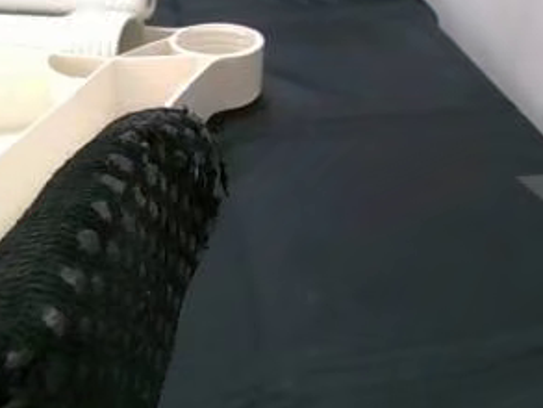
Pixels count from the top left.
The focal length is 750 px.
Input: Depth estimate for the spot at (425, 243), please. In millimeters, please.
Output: The camera is 328 millimeters from the spot at (425, 243).
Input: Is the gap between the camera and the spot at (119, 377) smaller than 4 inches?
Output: Yes
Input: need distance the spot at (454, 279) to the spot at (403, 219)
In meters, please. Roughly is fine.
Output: The distance is about 0.04 meters.
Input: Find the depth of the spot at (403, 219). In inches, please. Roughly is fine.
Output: Estimated at 13 inches.
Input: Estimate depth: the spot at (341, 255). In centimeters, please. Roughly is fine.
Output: It's 32 centimeters away.
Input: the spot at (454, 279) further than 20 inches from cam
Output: No
